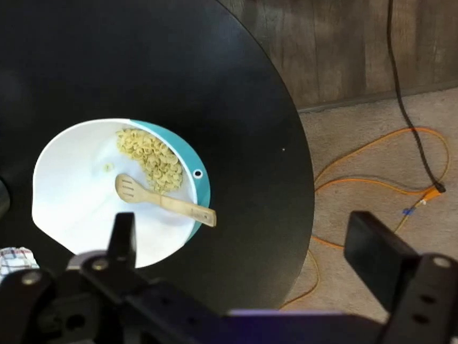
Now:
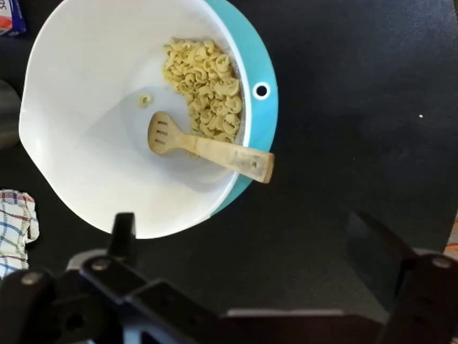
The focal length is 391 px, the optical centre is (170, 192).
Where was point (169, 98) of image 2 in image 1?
[126, 163]
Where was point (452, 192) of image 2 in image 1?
[309, 187]
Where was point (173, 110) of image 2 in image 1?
[131, 170]
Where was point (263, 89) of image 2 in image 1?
[198, 172]
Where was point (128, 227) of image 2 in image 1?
on the gripper
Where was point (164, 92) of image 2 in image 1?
[121, 159]
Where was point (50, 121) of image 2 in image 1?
[53, 205]
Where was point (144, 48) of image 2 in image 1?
[102, 137]
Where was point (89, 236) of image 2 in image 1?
hidden
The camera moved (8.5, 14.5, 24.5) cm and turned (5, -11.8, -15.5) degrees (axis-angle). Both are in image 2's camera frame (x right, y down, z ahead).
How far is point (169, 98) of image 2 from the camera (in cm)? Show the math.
In image 1: (126, 163)
Lens distortion: small
Without the rotation = (126, 163) rotated by (-5, 11.8, 15.5) degrees = (211, 197)
Disparity in y = 197 - 98 = 99 px
Pixels from centre = 197 - 192 = 5 px
Depth = (focal length · move down - pixels from centre · move ahead) / disparity = (391 · 14.5 - 5 · 24.5) / 99 = (5669.5 - 122.5) / 99 = 5547 / 99 = 56.0 cm
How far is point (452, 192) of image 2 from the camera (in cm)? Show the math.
In image 1: (309, 187)
Lens distortion: small
Without the rotation = (309, 187) rotated by (-5, 11.8, 15.5) degrees = (400, 275)
Disparity in y = 275 - 192 = 83 px
Pixels from centre = 275 - 192 = 83 px
Depth = (focal length · move down - pixels from centre · move ahead) / disparity = (391 · 14.5 - 83 · 24.5) / 83 = (5669.5 - 2033.5) / 83 = 3636 / 83 = 43.8 cm
